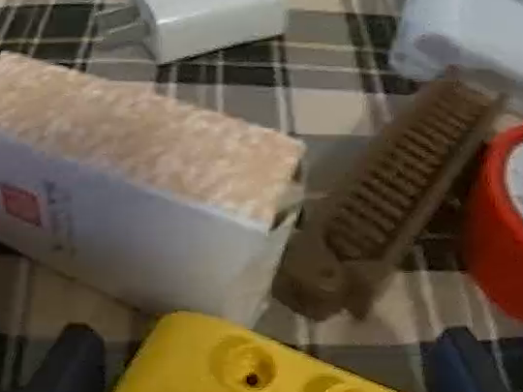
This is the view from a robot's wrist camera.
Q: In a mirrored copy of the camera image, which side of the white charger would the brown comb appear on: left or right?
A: left
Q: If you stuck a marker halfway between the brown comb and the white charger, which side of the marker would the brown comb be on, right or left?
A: right
